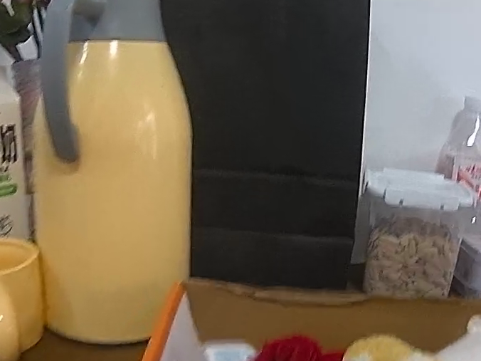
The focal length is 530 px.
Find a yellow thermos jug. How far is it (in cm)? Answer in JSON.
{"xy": [111, 125], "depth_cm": 38.7}
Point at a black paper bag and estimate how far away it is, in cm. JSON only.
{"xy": [269, 58], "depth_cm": 49.8}
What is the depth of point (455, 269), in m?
0.570
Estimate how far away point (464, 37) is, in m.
0.563
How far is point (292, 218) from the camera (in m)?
0.541
